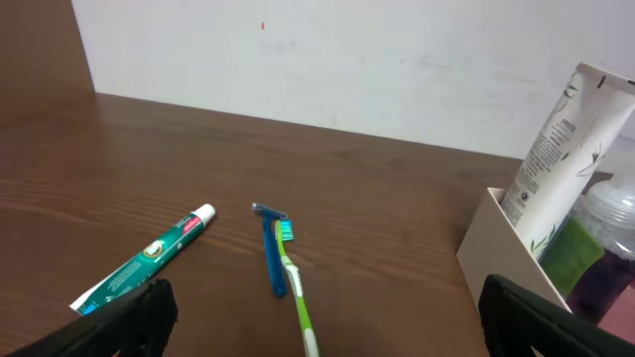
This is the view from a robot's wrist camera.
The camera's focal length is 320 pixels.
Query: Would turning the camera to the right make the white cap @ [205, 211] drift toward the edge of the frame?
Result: Yes
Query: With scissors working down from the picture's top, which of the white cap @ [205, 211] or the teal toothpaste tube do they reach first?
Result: The white cap
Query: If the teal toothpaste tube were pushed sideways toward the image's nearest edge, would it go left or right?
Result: Left
